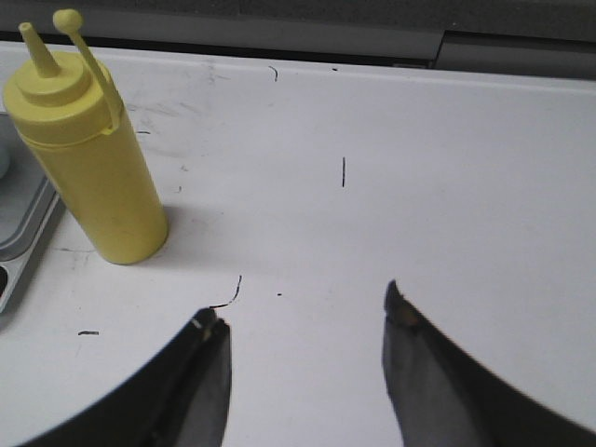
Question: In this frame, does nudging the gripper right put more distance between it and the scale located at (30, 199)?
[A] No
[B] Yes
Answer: B

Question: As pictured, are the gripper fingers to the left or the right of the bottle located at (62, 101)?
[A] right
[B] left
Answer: A

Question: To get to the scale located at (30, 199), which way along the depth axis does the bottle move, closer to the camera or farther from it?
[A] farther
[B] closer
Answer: A

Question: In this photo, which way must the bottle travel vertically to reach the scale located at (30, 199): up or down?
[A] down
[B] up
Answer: A

